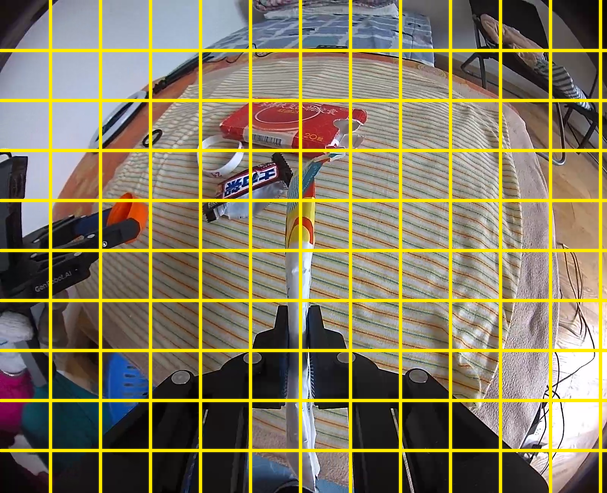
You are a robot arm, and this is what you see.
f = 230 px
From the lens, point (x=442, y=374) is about 5.1 in away.
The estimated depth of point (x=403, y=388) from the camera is 2.4 in.
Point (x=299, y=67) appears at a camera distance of 11.8 in.
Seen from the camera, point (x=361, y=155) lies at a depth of 8.2 in.
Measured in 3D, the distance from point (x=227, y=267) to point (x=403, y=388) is 6.4 in.
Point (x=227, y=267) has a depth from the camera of 7.5 in.
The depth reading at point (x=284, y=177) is 8.0 in.
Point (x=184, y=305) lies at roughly 7.4 in from the camera.
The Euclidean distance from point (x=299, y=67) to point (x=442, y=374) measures 17.5 in.
